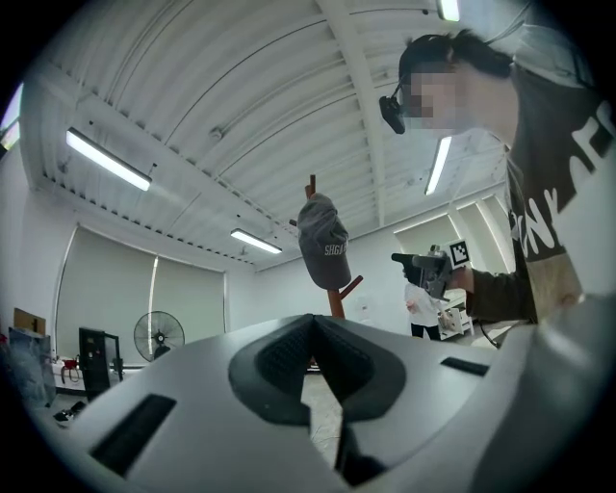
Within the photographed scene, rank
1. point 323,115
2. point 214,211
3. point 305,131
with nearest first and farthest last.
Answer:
point 323,115
point 305,131
point 214,211

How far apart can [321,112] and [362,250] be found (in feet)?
9.39

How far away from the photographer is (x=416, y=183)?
7.410 feet

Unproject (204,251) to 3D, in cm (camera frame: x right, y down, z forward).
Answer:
(-251.8, 15.4, 303.0)

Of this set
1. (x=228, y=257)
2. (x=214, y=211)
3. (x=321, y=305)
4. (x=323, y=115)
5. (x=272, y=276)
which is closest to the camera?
(x=323, y=115)

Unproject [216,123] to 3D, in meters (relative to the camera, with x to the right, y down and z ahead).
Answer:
(-0.890, -1.157, 0.991)

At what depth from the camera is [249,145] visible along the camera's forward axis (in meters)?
1.30

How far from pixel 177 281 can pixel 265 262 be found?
2365mm

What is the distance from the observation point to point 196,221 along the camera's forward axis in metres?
2.14

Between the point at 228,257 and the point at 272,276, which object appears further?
the point at 272,276

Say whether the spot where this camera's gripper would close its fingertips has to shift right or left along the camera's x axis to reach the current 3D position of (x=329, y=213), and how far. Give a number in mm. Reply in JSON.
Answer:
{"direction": "right", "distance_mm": 40}

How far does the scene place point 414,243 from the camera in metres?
2.90

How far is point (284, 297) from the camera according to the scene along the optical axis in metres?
3.72

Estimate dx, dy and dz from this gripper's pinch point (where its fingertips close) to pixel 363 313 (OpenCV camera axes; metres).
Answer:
(1.122, 1.390, 2.702)

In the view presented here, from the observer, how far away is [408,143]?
1518mm

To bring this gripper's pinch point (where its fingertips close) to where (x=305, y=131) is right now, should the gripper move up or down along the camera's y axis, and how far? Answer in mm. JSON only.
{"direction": "up", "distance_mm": 1247}

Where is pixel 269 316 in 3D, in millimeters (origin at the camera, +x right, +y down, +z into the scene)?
(-1126, 1958, 3692)

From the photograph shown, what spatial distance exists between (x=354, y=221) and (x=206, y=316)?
13.373ft

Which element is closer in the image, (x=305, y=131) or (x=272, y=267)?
(x=305, y=131)

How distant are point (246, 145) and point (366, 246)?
305.4 centimetres

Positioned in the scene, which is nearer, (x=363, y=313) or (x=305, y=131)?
(x=305, y=131)

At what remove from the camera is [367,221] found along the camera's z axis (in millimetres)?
3294

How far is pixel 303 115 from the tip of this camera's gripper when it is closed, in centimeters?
166.6

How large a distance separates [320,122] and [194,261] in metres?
3.57

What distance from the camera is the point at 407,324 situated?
2365mm

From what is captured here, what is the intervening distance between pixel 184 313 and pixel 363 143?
4348 millimetres

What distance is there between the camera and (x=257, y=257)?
397.3cm
